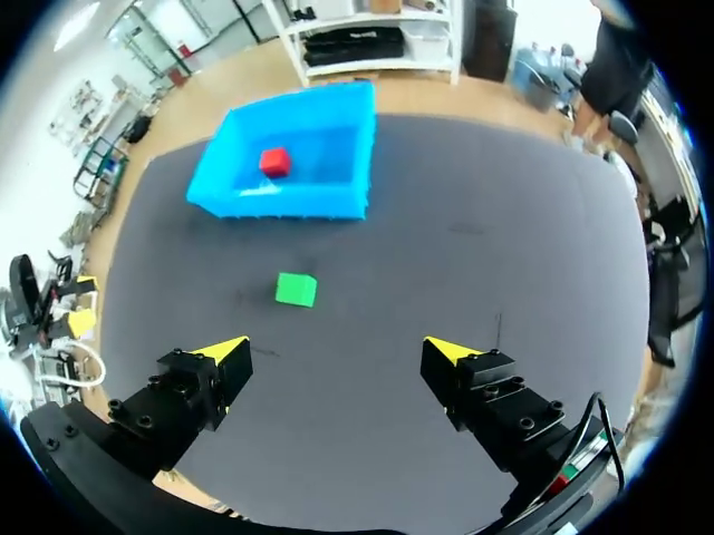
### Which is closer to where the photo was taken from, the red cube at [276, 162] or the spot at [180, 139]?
The red cube at [276, 162] is nearer.

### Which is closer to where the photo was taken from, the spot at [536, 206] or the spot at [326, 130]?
The spot at [536, 206] is nearer.

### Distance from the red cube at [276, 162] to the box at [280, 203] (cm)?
About 7.6 centimetres.

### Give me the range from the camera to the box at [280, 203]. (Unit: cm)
The box at [280, 203] sits about 24.1 centimetres away.

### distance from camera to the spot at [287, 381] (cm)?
Around 23.3 centimetres.

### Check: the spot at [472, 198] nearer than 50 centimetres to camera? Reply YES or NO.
YES

